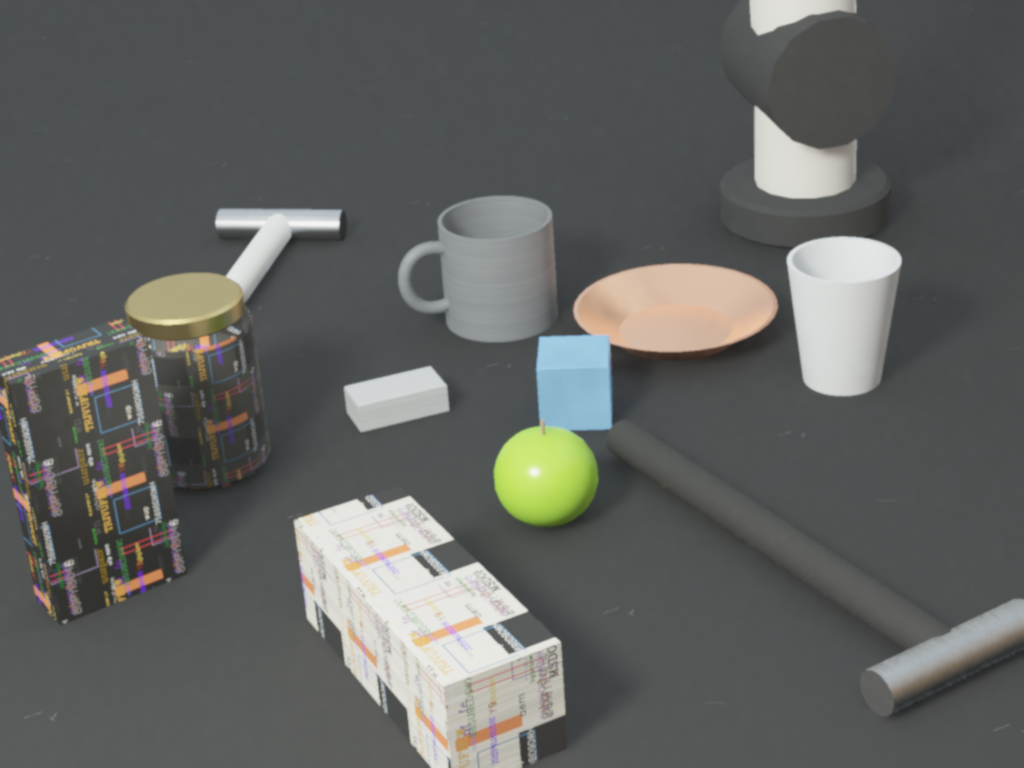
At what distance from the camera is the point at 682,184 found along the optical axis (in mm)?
1726

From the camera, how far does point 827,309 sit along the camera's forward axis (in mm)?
1319

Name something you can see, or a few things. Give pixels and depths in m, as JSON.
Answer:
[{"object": "plate", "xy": [676, 310], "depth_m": 1.487}, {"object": "block", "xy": [396, 399], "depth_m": 1.351}]

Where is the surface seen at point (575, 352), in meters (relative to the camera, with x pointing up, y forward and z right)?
(0.022, 1.333, 0.044)

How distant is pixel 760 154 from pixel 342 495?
52.6cm

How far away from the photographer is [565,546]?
120.5 centimetres

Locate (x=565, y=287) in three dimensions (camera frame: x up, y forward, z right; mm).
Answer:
(78, 1547, 43)

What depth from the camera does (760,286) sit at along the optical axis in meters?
1.47

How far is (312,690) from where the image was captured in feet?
3.57

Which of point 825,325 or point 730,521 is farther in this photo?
point 825,325

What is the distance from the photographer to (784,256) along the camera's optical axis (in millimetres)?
1573

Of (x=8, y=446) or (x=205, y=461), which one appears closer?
(x=8, y=446)

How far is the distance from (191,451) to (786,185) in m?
0.58

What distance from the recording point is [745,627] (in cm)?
111.6

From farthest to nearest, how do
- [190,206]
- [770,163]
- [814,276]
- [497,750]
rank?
[190,206], [770,163], [814,276], [497,750]

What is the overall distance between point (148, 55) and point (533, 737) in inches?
53.27

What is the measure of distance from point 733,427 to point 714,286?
20.1 centimetres

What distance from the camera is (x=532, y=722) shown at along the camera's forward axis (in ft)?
3.30
